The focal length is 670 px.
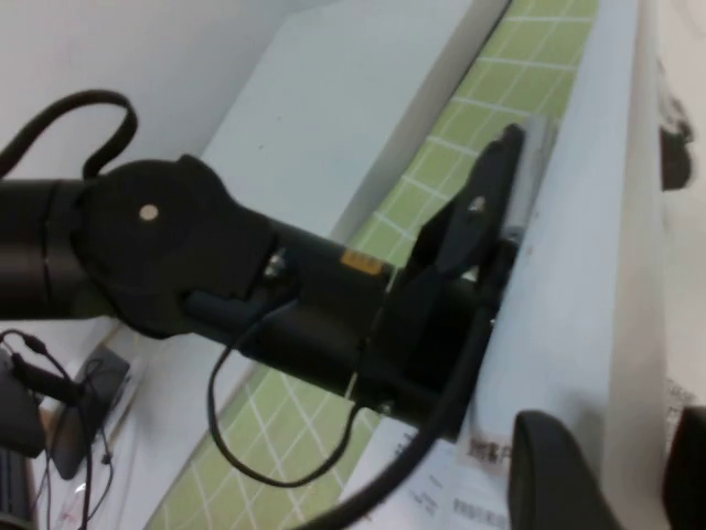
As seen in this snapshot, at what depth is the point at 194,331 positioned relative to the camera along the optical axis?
25.2 centimetres

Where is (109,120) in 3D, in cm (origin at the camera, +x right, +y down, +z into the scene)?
(-37.7, -24.9, 105.4)

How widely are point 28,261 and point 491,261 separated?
0.161 metres

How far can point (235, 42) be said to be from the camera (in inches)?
43.19

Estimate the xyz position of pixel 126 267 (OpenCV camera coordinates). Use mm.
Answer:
(-80, -4, 239)

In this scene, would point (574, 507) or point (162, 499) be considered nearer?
point (574, 507)

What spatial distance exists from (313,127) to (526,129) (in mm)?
596

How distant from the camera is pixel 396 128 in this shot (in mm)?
640

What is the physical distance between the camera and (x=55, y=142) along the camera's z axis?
3.379 feet

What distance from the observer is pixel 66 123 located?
1028mm

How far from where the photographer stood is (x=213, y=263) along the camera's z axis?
0.801ft

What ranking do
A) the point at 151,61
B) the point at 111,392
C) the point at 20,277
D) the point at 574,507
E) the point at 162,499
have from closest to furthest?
the point at 574,507 < the point at 20,277 < the point at 162,499 < the point at 111,392 < the point at 151,61

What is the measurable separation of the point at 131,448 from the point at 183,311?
0.565 metres

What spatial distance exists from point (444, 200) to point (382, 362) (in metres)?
0.292

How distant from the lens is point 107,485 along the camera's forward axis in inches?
29.35

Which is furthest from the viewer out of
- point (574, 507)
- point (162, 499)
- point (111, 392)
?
point (111, 392)

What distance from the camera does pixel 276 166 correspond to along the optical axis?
32.99 inches

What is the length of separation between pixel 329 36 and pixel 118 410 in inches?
22.05

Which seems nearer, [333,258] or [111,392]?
[333,258]

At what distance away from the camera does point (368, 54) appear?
77.5cm

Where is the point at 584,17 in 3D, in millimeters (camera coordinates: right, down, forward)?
(166, -187, 480)

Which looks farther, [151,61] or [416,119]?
[151,61]

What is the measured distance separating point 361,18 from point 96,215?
69.0 centimetres
